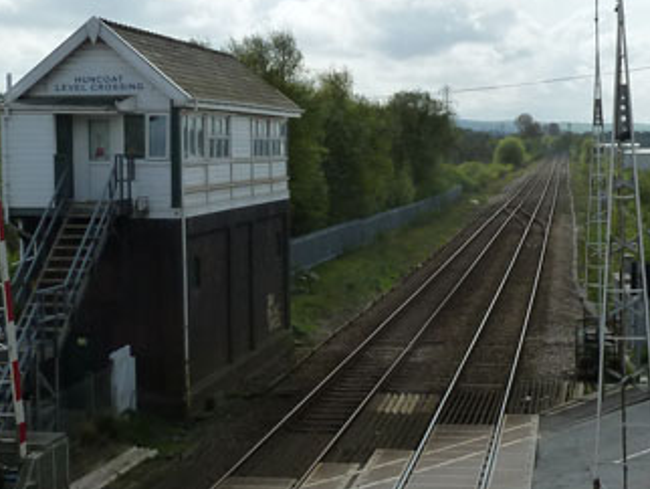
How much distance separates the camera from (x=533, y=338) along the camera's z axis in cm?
3400

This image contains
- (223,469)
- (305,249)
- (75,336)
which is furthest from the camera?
(305,249)

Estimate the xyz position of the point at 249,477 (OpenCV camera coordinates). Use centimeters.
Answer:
(-127, 399, 2042)

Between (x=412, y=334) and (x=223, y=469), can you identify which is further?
(x=412, y=334)

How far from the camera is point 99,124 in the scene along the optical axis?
24.6 m

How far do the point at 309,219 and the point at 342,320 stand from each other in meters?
19.1

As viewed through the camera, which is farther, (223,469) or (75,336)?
(75,336)

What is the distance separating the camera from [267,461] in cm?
2140

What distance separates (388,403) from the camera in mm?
25923

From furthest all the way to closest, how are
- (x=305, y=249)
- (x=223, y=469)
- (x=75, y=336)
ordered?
(x=305, y=249) → (x=75, y=336) → (x=223, y=469)

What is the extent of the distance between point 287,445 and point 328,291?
2009 centimetres

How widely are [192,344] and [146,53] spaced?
19.8 feet

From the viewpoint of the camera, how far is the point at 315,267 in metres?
48.5

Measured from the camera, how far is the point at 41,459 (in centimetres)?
1775

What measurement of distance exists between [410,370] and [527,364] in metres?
3.13

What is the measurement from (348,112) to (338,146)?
2.33 m

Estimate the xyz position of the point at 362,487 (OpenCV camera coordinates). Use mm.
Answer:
(638, 4049, 19682)

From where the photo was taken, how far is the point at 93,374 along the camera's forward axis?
2247 cm

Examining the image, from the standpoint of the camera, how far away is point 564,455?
2123cm

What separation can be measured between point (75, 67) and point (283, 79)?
3475 centimetres

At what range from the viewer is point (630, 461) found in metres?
20.8

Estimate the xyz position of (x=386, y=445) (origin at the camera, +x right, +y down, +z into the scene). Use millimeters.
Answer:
(1188, 3824, 22450)

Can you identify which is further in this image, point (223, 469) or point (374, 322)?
point (374, 322)
